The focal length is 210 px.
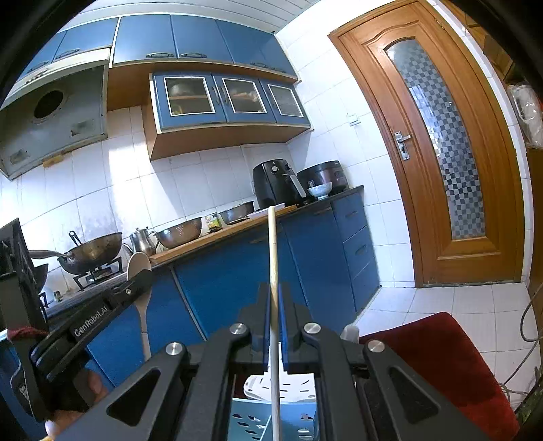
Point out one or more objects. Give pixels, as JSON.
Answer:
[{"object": "pale chopstick", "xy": [272, 257]}, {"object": "dark red patterned cloth", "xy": [438, 356]}]

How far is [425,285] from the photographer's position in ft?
3.77

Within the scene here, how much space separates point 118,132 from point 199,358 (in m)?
1.34

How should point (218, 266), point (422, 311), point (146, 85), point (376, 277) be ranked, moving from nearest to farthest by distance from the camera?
point (218, 266) < point (146, 85) < point (422, 311) < point (376, 277)

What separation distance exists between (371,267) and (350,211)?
461mm

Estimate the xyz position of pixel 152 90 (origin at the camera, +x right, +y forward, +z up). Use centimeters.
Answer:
(-59.7, 71.8, 72.3)

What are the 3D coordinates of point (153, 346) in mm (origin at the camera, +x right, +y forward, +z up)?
(-363, 495, -339)

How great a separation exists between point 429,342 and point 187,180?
127.4 centimetres

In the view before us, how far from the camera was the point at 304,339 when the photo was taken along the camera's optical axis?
0.247 ft

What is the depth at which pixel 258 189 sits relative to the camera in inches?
47.80

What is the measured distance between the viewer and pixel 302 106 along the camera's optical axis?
1397mm

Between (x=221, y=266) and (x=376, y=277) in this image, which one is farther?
(x=376, y=277)

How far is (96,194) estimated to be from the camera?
0.79 metres

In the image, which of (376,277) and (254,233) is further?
(376,277)

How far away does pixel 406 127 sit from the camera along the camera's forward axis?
3.089 feet

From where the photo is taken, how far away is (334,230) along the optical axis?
3.603 ft

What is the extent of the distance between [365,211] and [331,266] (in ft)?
1.89

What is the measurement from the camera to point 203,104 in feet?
2.90
